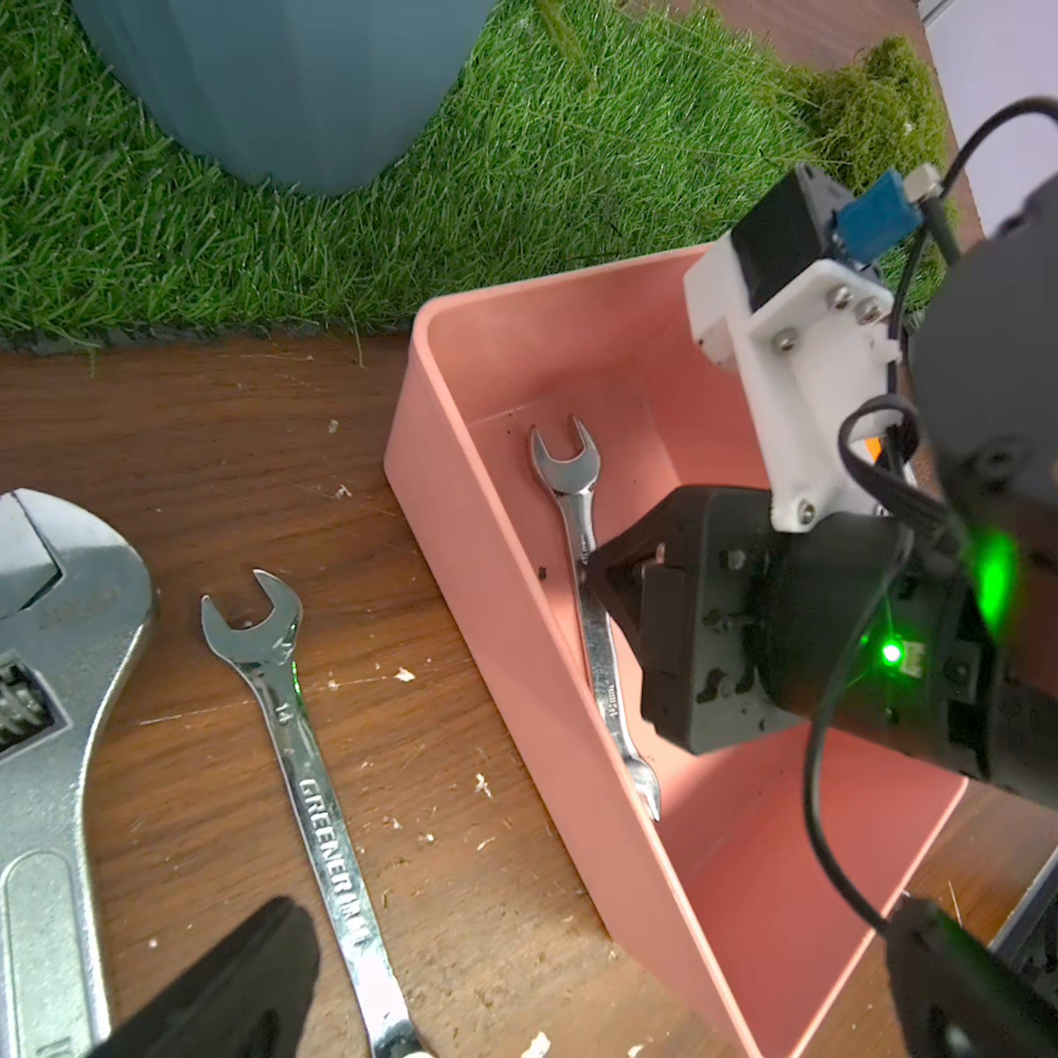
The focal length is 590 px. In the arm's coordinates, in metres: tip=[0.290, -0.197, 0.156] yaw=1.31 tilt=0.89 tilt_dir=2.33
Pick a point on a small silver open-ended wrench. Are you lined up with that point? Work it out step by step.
Small silver open-ended wrench: at (575, 494)
Where the gripper would land if lowered straight down: (376, 804)
Offset right in the image ≈ 0.073 m
Offset up in the image ≈ 0.119 m
Image right, in the arm's axes = (cos(yaw), sin(yaw)) = (cos(1.31), sin(1.31)) = (0.258, 0.966)
Image up, in the arm's axes = (-sin(yaw), cos(yaw)) = (-0.966, 0.258)
Move = offset right * image right + offset up * image up = 0.073 * (0.258, 0.966) + 0.119 * (-0.966, 0.258) = (-0.096, 0.101) m
Target = tip + move = (0.290, -0.197) + (-0.096, 0.101) = (0.194, -0.096) m
Distance to move = sqrt((-0.096)^2 + 0.101^2) = 0.139 m
Lined up (within 0.02 m)? 0.139 >= 0.02, so no
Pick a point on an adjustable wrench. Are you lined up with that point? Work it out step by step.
Adjustable wrench: at (19, 642)
Where the gripper would land if lowered straight down: (376, 804)
Offset right in the image ≈ -0.101 m
Offset up in the image ≈ 0.045 m
Image right, in the arm's axes = (cos(yaw), sin(yaw)) = (cos(1.31), sin(1.31)) = (0.258, 0.966)
Image up, in the arm's axes = (-sin(yaw), cos(yaw)) = (-0.966, 0.258)
Move = offset right * image right + offset up * image up = -0.101 * (0.258, 0.966) + 0.045 * (-0.966, 0.258) = (-0.070, -0.086) m
Target = tip + move = (0.290, -0.197) + (-0.070, -0.086) = (0.220, -0.283) m
Distance to move = sqrt((-0.070)^2 + (-0.086)^2) = 0.111 m
Lined up (within 0.02 m)? 0.111 >= 0.02, so no
